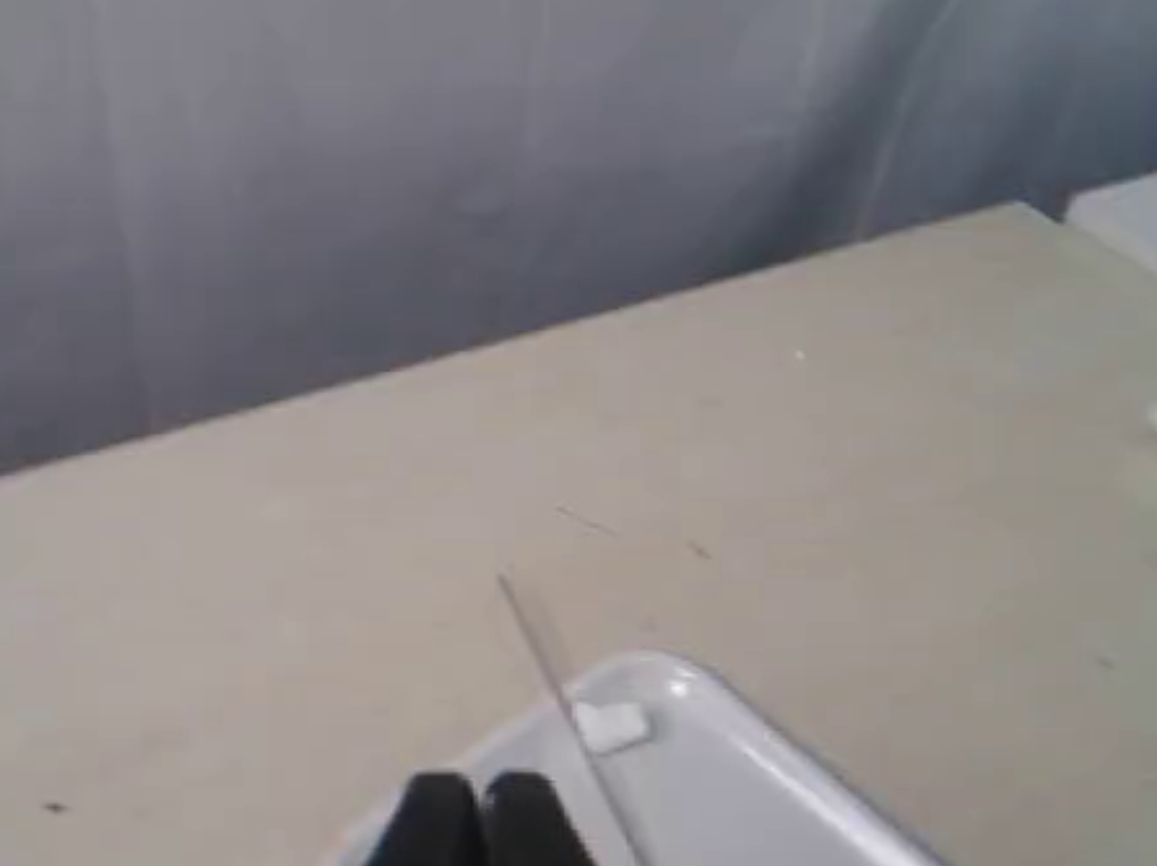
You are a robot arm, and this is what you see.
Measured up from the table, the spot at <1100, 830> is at 0 inches.
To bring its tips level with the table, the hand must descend 12 inches.
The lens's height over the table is 16 inches.
